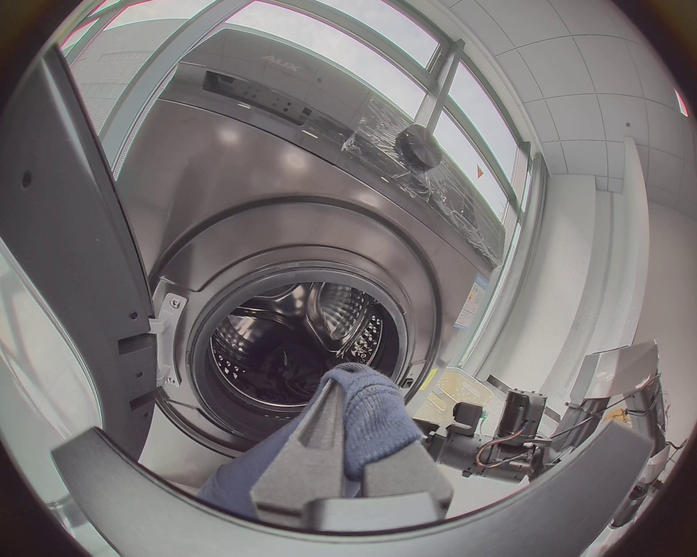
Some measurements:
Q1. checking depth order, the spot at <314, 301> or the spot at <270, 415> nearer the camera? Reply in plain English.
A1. Comparing how far the spot at <314, 301> and the spot at <270, 415> are from the camera, the nearer is the spot at <270, 415>.

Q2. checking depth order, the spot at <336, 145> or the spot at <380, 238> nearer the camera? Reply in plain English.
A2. Comparing how far the spot at <336, 145> and the spot at <380, 238> are from the camera, the nearer is the spot at <336, 145>.

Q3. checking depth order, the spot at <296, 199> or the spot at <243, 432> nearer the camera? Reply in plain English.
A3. Comparing how far the spot at <296, 199> and the spot at <243, 432> are from the camera, the nearer is the spot at <296, 199>.

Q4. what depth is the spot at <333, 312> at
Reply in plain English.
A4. The z-distance from the camera to the spot at <333, 312> is 549 mm.

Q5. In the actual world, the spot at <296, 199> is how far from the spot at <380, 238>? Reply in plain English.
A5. The distance separating the spot at <296, 199> and the spot at <380, 238> is roughly 106 mm.

